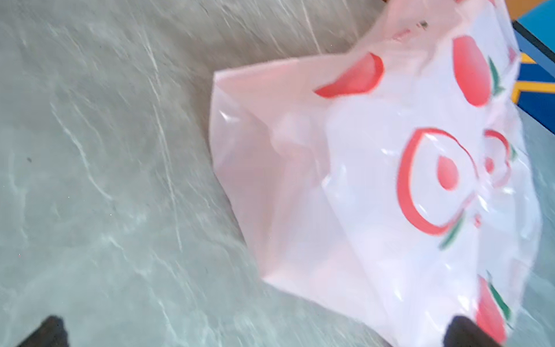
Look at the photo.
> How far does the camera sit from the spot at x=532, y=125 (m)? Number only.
0.621
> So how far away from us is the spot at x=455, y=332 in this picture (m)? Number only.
0.097
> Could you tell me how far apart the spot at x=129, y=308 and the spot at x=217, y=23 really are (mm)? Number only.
258
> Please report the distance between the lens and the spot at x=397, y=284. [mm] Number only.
264
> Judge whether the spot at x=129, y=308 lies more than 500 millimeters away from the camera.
No
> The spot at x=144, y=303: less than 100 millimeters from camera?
No
